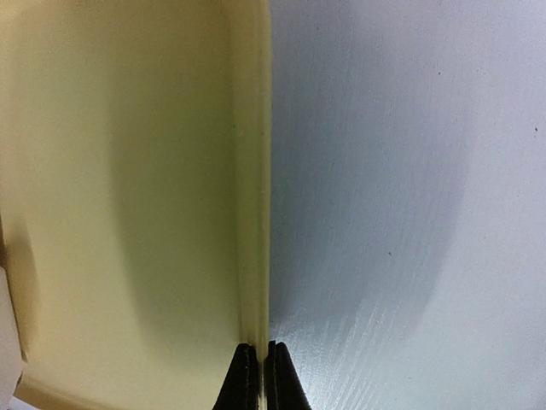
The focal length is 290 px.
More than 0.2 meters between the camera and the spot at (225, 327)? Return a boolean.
false
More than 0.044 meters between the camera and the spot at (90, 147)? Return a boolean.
true
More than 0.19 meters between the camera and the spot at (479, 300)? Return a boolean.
false
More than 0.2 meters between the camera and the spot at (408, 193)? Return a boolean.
false
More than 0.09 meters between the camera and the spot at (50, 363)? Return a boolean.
true
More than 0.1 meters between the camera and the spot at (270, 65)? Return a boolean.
false
